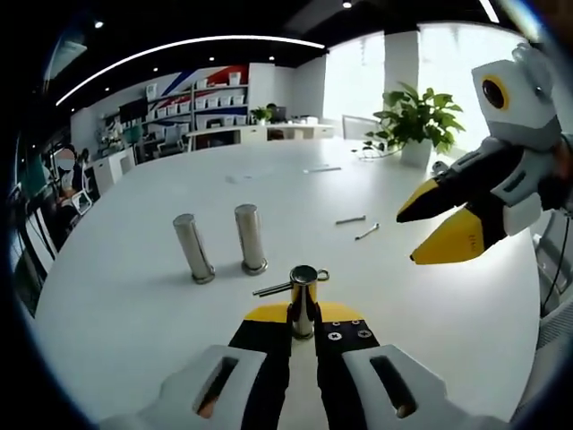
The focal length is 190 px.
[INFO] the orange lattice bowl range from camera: not in this picture
